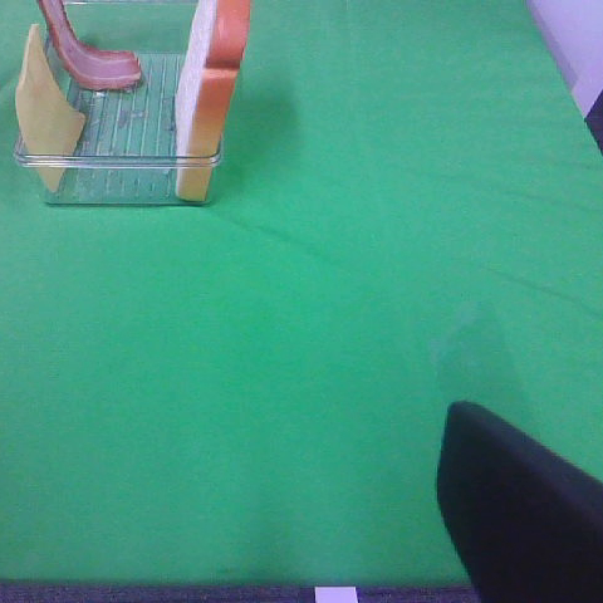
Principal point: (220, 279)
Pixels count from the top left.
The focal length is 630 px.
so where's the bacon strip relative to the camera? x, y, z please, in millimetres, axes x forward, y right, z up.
(505, -97, 168)
